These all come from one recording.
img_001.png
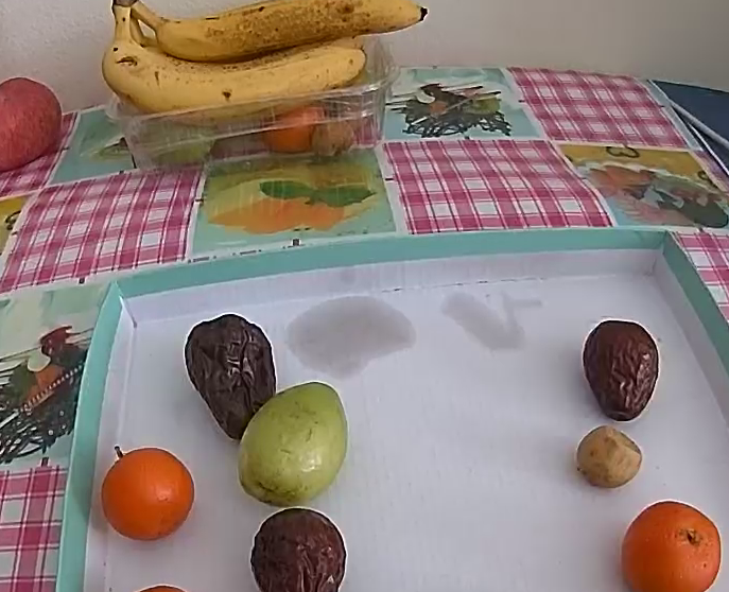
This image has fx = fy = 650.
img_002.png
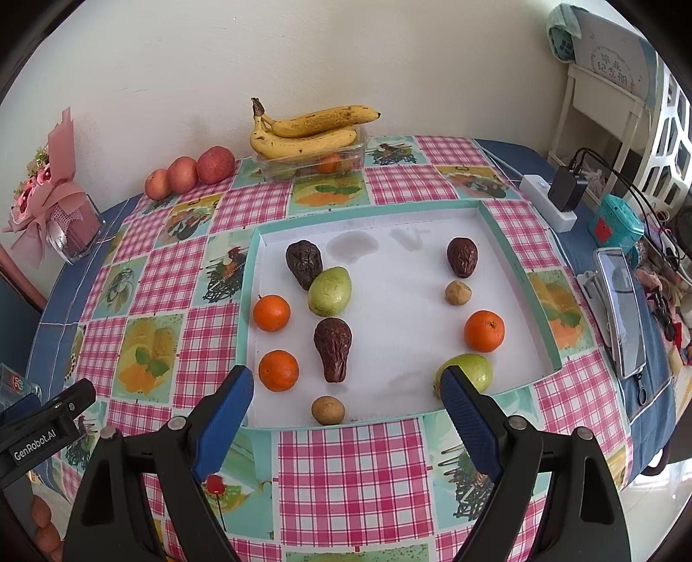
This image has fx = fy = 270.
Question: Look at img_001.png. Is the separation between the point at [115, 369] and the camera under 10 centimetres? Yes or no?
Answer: No

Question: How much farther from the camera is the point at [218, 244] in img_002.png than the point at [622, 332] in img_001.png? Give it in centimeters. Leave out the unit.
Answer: 6.9

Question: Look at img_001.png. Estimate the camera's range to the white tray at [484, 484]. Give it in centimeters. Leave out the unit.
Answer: 25.0

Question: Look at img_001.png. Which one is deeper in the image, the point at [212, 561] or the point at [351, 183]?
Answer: point at [351, 183]

